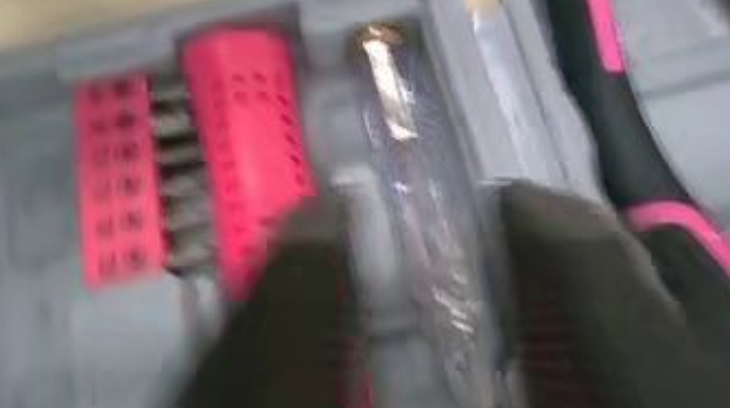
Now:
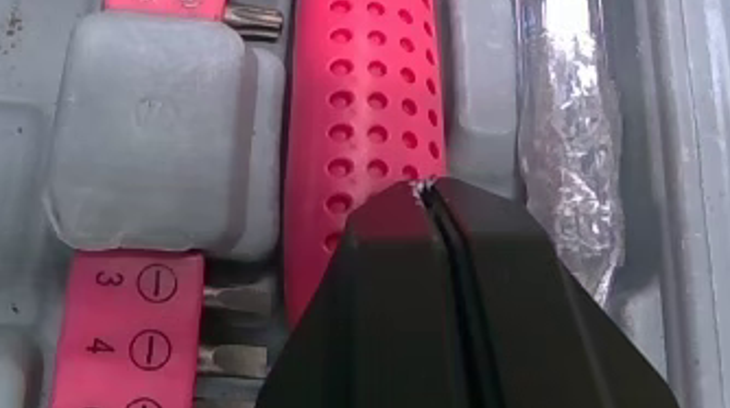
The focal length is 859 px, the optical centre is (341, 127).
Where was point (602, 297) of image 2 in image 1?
[481, 383]
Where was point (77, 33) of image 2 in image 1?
[69, 316]
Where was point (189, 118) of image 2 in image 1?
[153, 349]
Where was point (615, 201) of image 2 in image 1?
[480, 300]
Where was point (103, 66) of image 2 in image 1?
[90, 333]
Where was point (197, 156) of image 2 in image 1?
[165, 373]
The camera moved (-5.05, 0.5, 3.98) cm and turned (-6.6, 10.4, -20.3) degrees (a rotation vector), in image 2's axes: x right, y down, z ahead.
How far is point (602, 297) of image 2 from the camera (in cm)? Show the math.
Same point in image 1: (481, 383)
Lens distortion: small
Corrected for the turn = (481, 383) rotated by (6.6, -10.4, 20.3) degrees = (248, 284)
Disparity in x = 248 − 602 = -354 px
Pixels from centre = 248 − 341 = -93 px
Depth = (focal length × move right − pixels from centre × move ahead) ÷ disparity = (859 × (-5.05) − (-93) × 3.98) ÷ (-354) = (-4337.95 − (-370.14)) ÷ (-354) = -3967.81 ÷ (-354) = 11.2 cm
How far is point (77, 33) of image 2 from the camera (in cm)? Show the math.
Same point in image 1: (69, 316)
Lens distortion: small
Corrected for the turn = (69, 316) rotated by (6.6, -10.4, 20.3) degrees = (-144, 86)
Disparity in x = -144 − 77 = -221 px
Pixels from centre = -144 − 341 = -485 px
Depth = (focal length × move right − pixels from centre × move ahead) ÷ disparity = (859 × (-5.05) − (-485) × 3.98) ÷ (-221) = (-4337.95 − (-1930.3)) ÷ (-221) = -2407.65 ÷ (-221) = 10.9 cm
